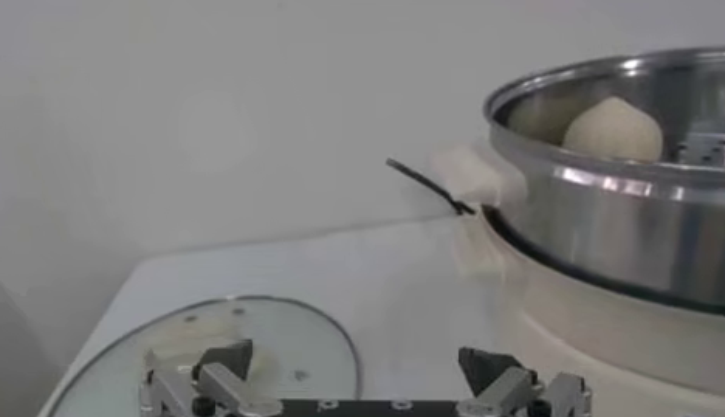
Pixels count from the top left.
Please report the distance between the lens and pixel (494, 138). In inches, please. That's 12.9 in.
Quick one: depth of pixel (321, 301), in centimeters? The camera is 53.0 cm from pixel (321, 301).
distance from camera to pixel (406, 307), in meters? It's 0.506 m away.
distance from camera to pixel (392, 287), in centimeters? The depth is 54.1 cm.
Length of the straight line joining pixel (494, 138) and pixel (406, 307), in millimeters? Around 231 mm, point to point.
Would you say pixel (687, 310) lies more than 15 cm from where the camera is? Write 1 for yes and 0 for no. 1
